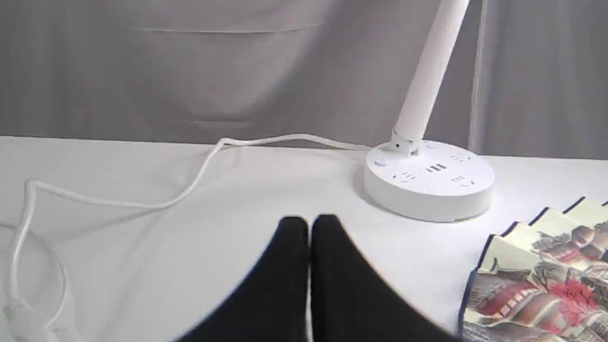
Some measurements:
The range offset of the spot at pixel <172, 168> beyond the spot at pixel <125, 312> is 0.7 feet.
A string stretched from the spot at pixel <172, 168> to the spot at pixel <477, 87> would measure 3.4 feet.
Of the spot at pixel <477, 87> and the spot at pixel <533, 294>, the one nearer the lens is the spot at pixel <533, 294>.
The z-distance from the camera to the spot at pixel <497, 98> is 4.7 feet.
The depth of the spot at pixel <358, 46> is 4.6 feet.
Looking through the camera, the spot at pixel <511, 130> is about 4.8 feet away.
